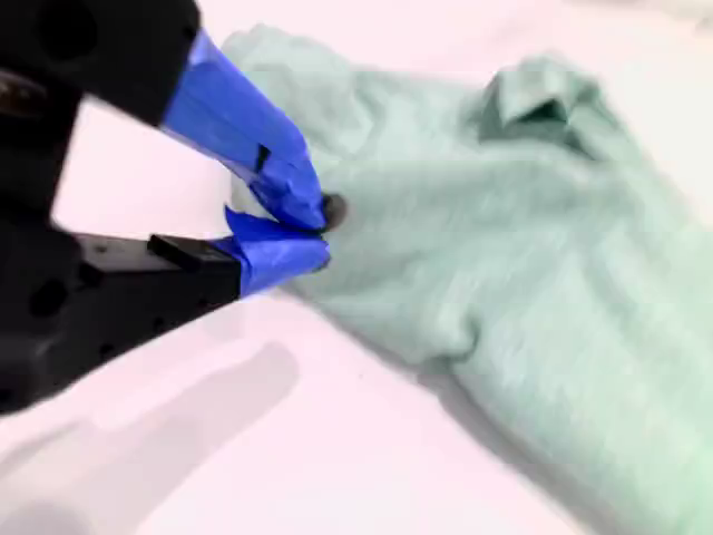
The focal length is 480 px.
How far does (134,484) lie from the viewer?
12.3cm

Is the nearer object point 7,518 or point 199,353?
point 7,518

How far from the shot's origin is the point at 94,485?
0.123 meters

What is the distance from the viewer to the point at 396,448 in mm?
129

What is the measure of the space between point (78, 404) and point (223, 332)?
0.043 m

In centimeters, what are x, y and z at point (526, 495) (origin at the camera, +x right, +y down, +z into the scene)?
(3.5, 6.4, 11.9)

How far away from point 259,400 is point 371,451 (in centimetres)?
3.7

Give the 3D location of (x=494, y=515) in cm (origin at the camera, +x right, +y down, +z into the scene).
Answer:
(2.7, 6.7, 11.6)

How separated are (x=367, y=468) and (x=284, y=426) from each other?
0.086 ft

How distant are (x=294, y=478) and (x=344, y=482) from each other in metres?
0.013

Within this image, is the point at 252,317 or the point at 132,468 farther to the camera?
the point at 252,317

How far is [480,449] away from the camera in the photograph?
0.129 m

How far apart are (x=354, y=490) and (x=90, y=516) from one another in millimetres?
62

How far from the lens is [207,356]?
0.153 meters

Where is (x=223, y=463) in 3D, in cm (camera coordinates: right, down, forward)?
(-4.1, 5.9, 12.7)

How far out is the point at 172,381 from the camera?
0.146 metres

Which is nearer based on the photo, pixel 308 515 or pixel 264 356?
pixel 308 515

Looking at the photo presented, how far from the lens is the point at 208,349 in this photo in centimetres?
15.5

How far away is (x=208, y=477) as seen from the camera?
0.124 m

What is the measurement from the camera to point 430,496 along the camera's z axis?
0.120 m

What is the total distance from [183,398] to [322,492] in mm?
51
